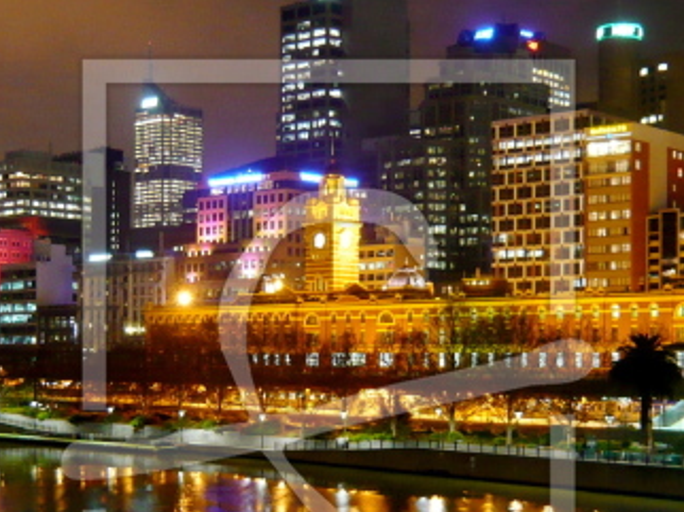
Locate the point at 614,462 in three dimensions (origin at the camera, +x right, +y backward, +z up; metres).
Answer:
(11.19, -49.36, -8.50)

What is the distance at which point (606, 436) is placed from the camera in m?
62.3

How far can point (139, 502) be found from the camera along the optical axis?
4574cm

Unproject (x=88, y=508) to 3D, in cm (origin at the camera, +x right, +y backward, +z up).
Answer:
(-936, -4404, -936)

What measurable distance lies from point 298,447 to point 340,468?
10.9ft

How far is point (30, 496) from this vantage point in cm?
4848

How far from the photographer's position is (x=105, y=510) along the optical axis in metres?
43.4

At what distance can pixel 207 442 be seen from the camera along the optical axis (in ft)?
210

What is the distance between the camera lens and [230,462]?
6049cm

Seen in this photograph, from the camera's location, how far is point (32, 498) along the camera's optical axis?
47.7 meters

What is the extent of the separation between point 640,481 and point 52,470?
28.1m

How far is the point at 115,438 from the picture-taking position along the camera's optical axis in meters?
69.9

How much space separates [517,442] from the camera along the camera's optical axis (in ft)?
184

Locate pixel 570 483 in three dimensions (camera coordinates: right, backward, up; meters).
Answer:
(9.47, -49.82, -9.47)

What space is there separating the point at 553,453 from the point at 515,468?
1.97 metres

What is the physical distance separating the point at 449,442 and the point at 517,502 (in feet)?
35.0
